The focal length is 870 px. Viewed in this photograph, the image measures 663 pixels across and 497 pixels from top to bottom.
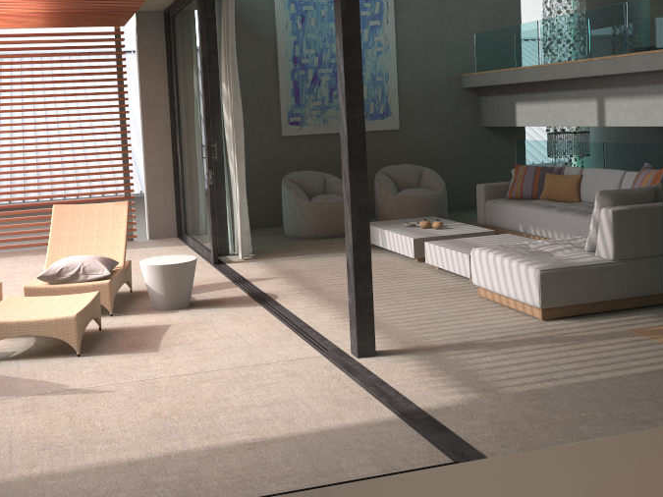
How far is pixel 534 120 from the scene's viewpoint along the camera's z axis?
11294 millimetres

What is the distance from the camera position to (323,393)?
4897mm

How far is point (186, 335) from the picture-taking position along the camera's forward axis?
248 inches

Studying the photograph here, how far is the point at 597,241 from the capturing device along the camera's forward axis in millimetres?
6385

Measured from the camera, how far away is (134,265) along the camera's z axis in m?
9.37

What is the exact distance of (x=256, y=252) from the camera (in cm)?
971

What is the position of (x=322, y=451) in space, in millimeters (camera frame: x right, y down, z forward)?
(-43, 923, 4085)

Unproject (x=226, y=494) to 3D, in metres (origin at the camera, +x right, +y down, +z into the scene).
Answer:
(-0.44, 1.01, 3.67)

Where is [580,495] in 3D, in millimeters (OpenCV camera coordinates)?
(395, 389, 1441)

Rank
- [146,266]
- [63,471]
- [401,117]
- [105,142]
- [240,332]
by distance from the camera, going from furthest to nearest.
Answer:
[105,142], [401,117], [146,266], [240,332], [63,471]

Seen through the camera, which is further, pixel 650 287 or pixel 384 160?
pixel 384 160

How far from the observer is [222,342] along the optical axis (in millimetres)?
6060

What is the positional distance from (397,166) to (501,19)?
3.00 m

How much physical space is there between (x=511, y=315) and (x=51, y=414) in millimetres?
3275

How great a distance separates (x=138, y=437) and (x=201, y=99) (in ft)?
17.5

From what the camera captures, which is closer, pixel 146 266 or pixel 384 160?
pixel 146 266

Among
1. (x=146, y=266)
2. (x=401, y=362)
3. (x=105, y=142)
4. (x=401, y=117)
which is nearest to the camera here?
(x=401, y=362)

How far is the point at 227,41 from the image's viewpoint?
29.8ft

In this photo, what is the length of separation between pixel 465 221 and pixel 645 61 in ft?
11.4

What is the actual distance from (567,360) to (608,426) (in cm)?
106

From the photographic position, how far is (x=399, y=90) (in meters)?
12.2

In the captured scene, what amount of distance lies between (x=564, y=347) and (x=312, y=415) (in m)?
1.84
